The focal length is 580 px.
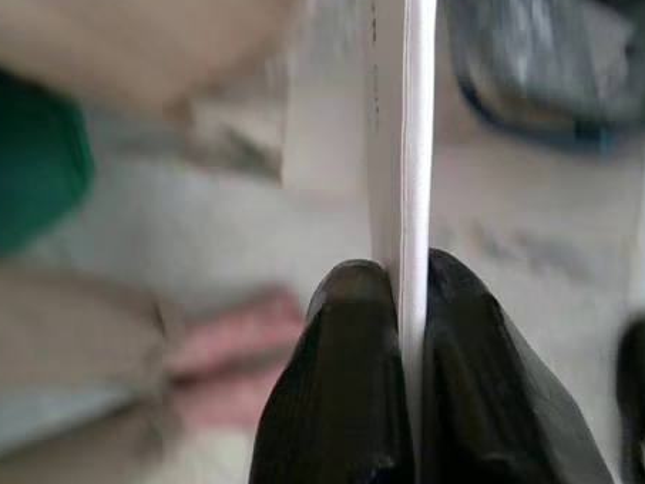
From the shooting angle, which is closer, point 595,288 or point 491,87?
point 491,87

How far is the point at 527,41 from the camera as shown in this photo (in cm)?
38.1

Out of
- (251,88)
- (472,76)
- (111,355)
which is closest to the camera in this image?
(472,76)

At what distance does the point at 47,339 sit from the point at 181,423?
0.842 feet

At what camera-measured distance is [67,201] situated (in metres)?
0.87

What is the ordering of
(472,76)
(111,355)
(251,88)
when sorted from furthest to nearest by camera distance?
(251,88)
(111,355)
(472,76)

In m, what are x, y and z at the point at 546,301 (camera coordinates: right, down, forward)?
(0.242, 0.064, 0.615)

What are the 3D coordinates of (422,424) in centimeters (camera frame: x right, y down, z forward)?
(1.2, 2.3, 7.1)

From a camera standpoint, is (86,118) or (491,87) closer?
(491,87)

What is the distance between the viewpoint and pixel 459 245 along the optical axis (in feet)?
2.15

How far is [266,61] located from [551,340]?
20.15 inches

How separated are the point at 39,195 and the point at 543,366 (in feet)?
2.95

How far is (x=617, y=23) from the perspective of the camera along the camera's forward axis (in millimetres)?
562

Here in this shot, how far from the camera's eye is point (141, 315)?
0.58 metres

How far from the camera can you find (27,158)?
836 mm

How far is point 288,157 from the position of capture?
774mm

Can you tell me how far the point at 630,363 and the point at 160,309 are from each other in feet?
1.61

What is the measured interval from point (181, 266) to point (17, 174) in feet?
0.87

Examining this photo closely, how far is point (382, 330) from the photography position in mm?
69

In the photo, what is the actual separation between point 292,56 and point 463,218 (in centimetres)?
32.2

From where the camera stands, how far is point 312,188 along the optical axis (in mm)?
756

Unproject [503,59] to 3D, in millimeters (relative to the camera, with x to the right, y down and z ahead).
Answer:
(121, -123, 379)

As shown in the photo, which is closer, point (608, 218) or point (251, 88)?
point (608, 218)
